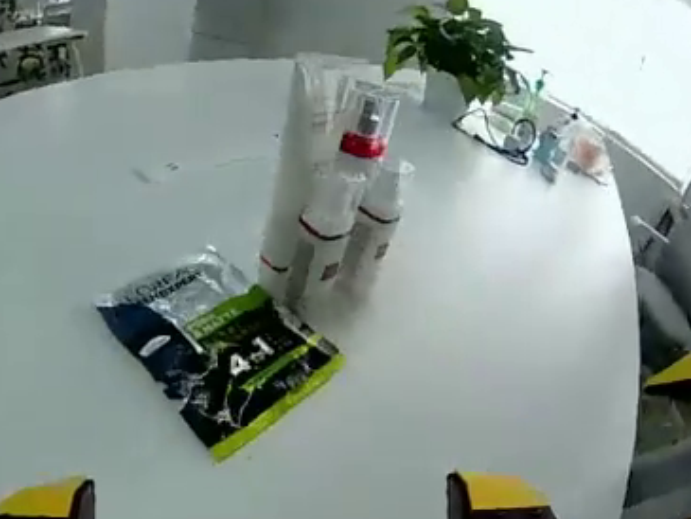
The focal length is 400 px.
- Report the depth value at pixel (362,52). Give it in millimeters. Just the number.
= 2416
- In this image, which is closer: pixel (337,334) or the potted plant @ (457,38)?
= pixel (337,334)
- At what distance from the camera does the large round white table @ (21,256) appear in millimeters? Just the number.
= 268
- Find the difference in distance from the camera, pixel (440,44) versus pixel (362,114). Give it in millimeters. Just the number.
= 657
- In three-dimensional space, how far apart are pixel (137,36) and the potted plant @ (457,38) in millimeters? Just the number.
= 2132
